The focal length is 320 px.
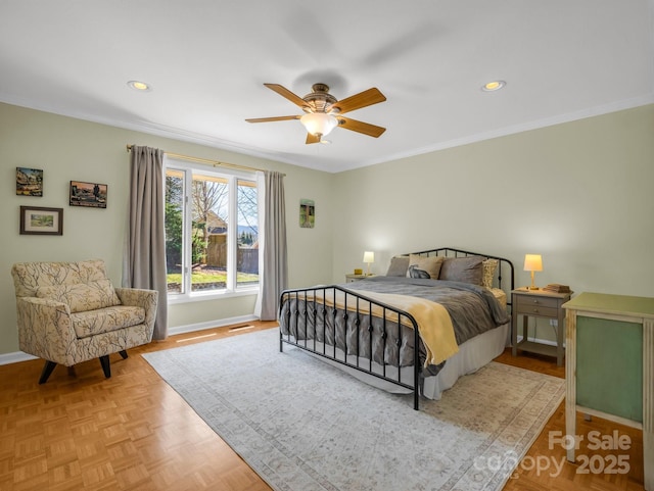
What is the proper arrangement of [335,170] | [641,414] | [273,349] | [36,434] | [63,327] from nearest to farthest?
[641,414] < [36,434] < [63,327] < [273,349] < [335,170]

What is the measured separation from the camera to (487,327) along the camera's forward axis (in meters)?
3.09

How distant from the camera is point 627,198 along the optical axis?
3.21 m

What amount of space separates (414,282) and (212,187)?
319 cm

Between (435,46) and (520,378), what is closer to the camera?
(435,46)

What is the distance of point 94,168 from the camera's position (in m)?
3.71

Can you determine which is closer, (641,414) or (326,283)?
(641,414)

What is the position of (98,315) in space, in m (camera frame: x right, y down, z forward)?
(-1.99, 0.62, 2.82)

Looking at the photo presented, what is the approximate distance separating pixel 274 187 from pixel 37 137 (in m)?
2.84

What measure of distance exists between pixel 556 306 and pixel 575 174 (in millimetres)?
1473

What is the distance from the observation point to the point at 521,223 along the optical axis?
3.90 m

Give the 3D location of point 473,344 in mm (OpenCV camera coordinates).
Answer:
(1356, 916, 2992)

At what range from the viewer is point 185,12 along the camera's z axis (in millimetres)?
2025

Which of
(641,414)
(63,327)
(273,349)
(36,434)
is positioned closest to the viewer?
(641,414)

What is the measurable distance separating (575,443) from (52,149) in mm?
5129

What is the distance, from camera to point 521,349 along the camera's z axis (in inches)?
139

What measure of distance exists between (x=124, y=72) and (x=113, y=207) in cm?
171

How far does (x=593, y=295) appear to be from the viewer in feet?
6.90

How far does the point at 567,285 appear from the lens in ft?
11.7

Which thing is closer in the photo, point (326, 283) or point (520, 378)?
point (520, 378)

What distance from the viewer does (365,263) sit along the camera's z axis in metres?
5.76

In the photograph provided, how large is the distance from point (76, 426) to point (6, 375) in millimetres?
1494

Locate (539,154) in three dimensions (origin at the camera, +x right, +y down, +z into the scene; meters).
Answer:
(2.46, -1.05, 3.75)
